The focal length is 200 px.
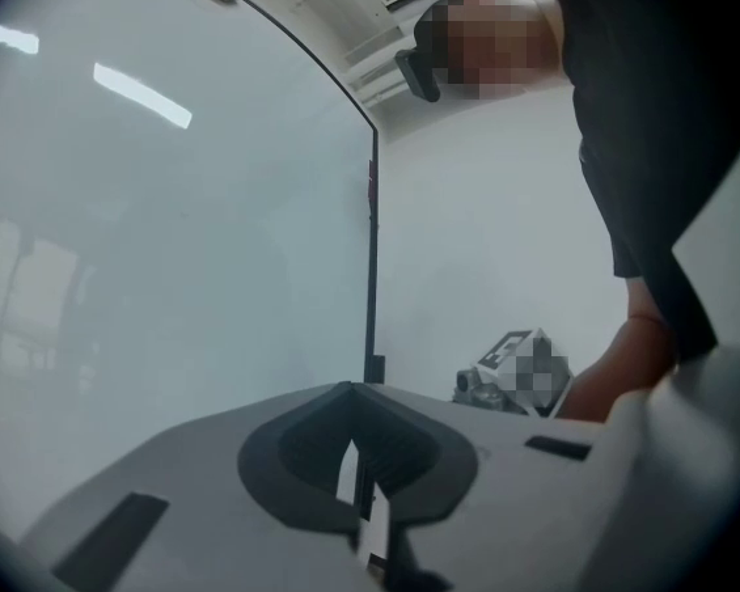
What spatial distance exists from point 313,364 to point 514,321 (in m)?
0.732

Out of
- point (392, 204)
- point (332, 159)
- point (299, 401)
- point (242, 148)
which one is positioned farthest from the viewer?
point (392, 204)

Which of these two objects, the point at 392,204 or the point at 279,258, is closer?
the point at 279,258

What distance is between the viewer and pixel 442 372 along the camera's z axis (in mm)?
735

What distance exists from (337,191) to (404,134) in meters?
1.533

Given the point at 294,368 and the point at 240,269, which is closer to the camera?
the point at 240,269

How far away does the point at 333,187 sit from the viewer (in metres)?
0.277

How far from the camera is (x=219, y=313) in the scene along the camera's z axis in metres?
0.134

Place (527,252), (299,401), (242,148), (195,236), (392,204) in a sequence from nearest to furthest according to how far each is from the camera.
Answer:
(299,401) < (195,236) < (242,148) < (527,252) < (392,204)

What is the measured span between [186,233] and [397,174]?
1352 millimetres

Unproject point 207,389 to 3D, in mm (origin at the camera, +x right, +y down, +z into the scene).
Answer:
(-124, 75, 117)

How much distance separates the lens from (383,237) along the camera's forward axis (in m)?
1.092

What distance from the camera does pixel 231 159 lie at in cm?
14.1

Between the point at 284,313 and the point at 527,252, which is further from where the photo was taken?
the point at 527,252

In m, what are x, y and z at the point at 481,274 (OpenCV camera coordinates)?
(0.457, -0.084, 0.759)

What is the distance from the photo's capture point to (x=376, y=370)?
1.020 ft

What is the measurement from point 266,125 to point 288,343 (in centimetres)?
26.5

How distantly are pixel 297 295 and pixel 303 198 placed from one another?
0.409 feet

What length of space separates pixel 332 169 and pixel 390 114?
1.932 m

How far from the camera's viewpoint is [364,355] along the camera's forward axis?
30.1 cm

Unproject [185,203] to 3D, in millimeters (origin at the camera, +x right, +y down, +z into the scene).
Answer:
(-147, -73, 110)

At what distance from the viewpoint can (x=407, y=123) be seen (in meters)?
1.300

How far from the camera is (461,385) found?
19.9 cm
